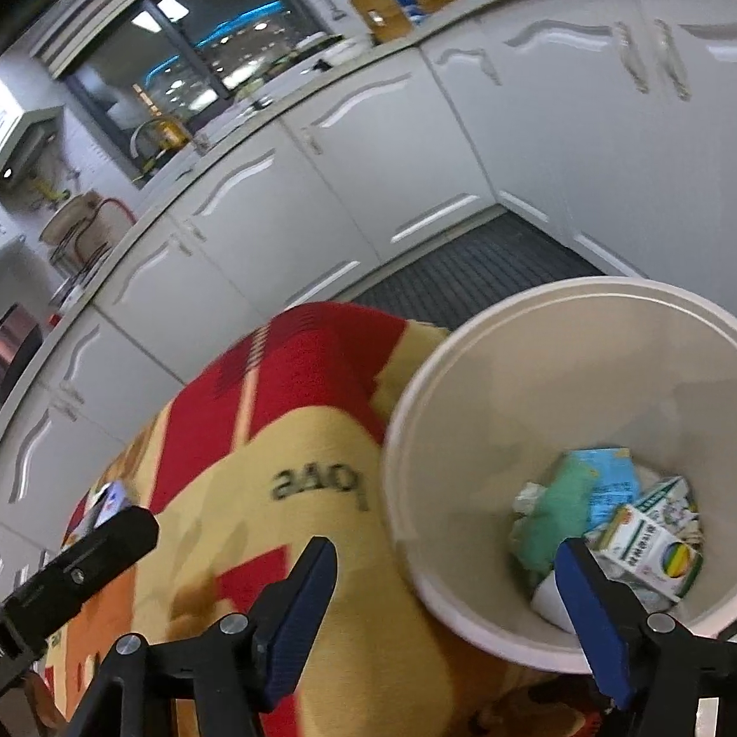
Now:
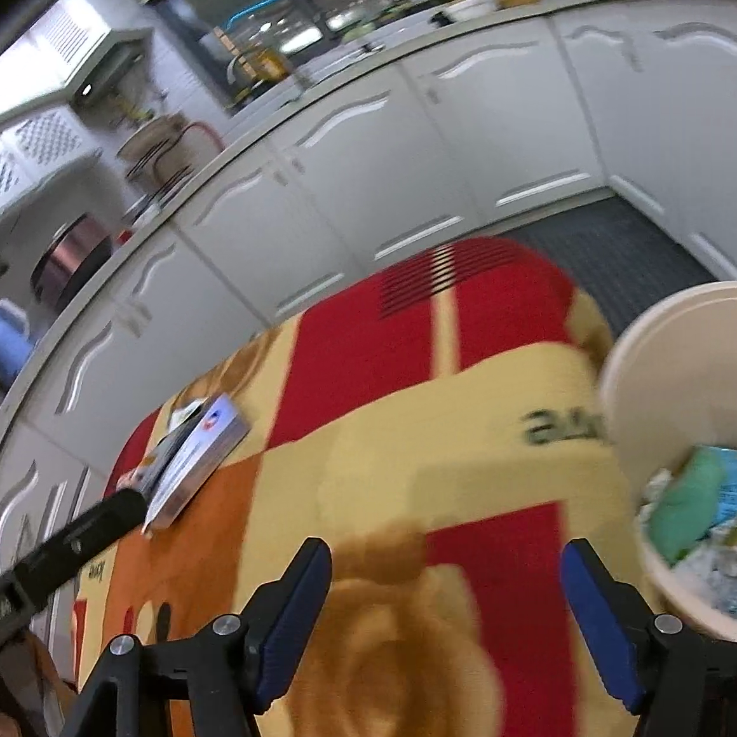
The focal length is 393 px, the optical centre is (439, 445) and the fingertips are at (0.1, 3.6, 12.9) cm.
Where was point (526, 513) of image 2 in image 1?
[267, 556]
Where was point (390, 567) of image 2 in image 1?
[196, 605]
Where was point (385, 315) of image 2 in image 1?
[217, 396]
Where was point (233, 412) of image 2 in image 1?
[124, 493]
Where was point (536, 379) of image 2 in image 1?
[288, 443]
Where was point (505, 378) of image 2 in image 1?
[270, 445]
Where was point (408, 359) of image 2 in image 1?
[222, 436]
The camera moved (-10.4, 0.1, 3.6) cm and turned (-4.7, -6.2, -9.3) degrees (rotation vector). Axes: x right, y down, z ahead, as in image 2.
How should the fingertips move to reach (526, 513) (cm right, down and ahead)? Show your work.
In image 1: (267, 556)
Lens distortion: too large to triangulate
Depth by eye ≈ 14.7 cm
Right of the camera = (x - centre x) × depth / focal length = (526 - 439) × 14.7 / 393 = 3.3 cm
Down from the camera = (y - centre y) × depth / focal length = (513 - 445) × 14.7 / 393 = 2.5 cm
From the fingertips = (right, down, depth) - fingertips = (3.3, 2.5, 14.7) - (0.1, 3.6, 12.9) = (3.2, -1.1, 1.8) cm
Would closing now pinch that exact spot? no
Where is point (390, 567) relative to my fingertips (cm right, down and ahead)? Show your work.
In image 1: (196, 605)
Lens distortion: too large to triangulate
Depth by eye ≈ 16.0 cm
Right of the camera ≈ -2.1 cm
Down from the camera ≈ 5.2 cm
From the fingertips = (right, down, depth) - fingertips = (-2.1, 5.2, 16.0) - (0.1, 3.6, 12.9) = (-2.2, 1.6, 3.1) cm
Would closing now pinch that exact spot? no
